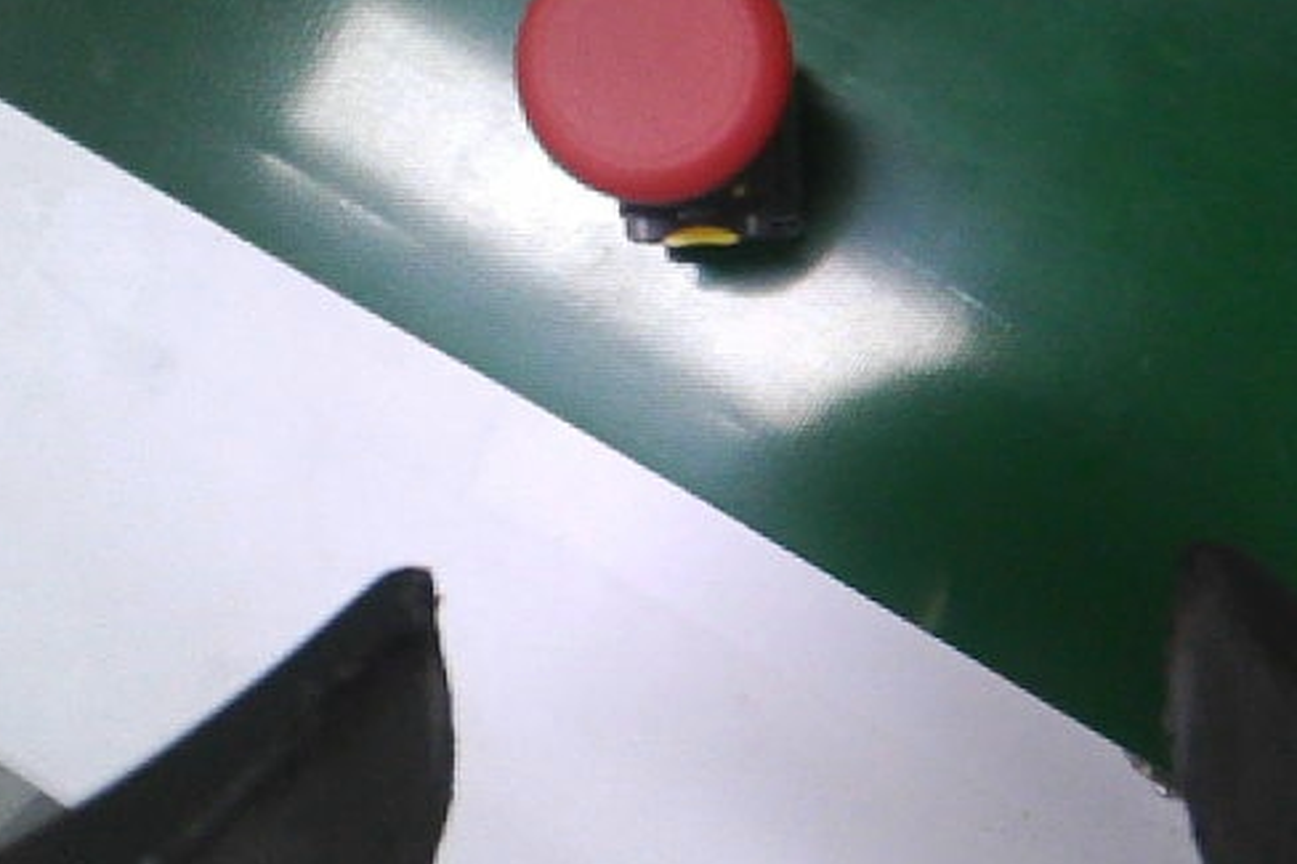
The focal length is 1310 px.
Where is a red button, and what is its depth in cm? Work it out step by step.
Position in the image: (657, 67)
Edges: (532, 1), (777, 123)
Size in the image = sqrt((777 - 532)^2 + (123 - 1)^2) = 274 px
True size: about 3.8 cm
Distance = focal length * true size / size in the image = 1310 * 3.8 / 274 = 18.2 cm
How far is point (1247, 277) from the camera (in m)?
0.241
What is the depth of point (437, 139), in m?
0.256
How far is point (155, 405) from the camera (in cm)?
33.2
